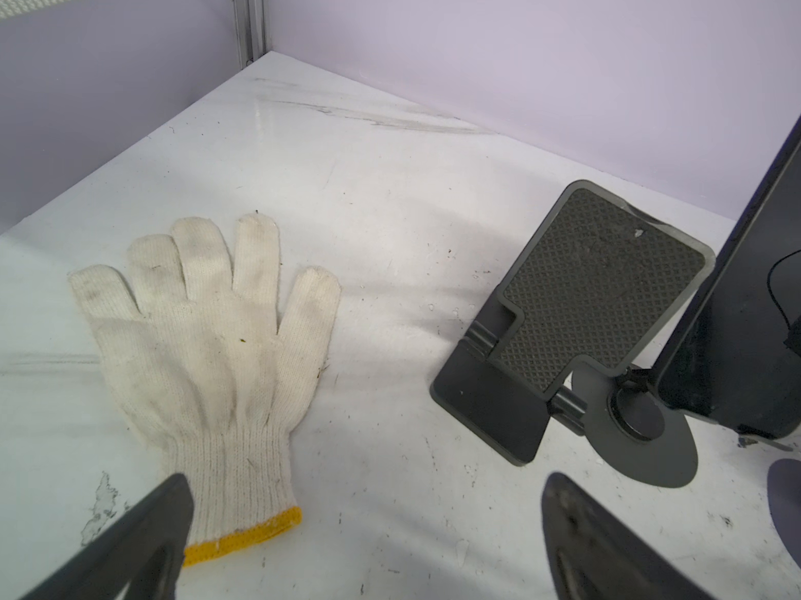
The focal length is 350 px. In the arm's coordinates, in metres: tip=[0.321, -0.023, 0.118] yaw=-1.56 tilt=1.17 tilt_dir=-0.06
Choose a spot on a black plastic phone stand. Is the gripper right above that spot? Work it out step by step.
Black plastic phone stand: at (595, 294)
Where the gripper would land: (339, 542)
Error right in the picture ≈ 0.109 m
Error up in the picture ≈ 0.085 m
Picture right, in the arm's axes = (cos(yaw), sin(yaw)) = (cos(-1.56), sin(-1.56)) = (0.011, -1.000)
Picture up, in the arm's axes = (-sin(yaw), cos(yaw)) = (1.000, 0.011)
Move = error right * picture right + error up * picture up = 0.109 * (0.011, -1.000) + 0.085 * (1.000, 0.011) = (0.086, -0.108) m
Goal = tip + move = (0.321, -0.023) + (0.086, -0.108) = (0.407, -0.131) m
Length of the move = sqrt(0.086^2 + (-0.108)^2) = 0.138 m
Lined up (within 0.02 m)? 0.138 >= 0.02, so no
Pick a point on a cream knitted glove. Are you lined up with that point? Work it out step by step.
Cream knitted glove: at (209, 336)
Where the gripper would land: (339, 542)
Error right in the picture ≈ -0.086 m
Error up in the picture ≈ 0.097 m
Picture right, in the arm's axes = (cos(yaw), sin(yaw)) = (cos(-1.56), sin(-1.56)) = (0.011, -1.000)
Picture up, in the arm's axes = (-sin(yaw), cos(yaw)) = (1.000, 0.011)
Move = error right * picture right + error up * picture up = -0.086 * (0.011, -1.000) + 0.097 * (1.000, 0.011) = (0.096, 0.087) m
Goal = tip + move = (0.321, -0.023) + (0.096, 0.087) = (0.417, 0.064) m
Length of the move = sqrt(0.096^2 + 0.087^2) = 0.130 m
Lined up (within 0.02 m)? 0.130 >= 0.02, so no
